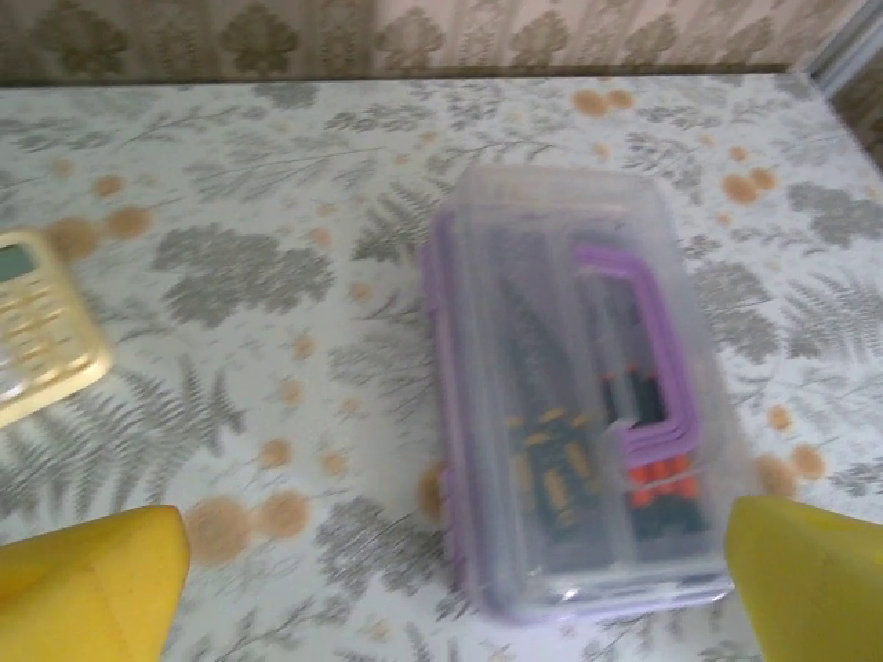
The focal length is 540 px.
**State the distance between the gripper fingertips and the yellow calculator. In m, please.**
0.34m

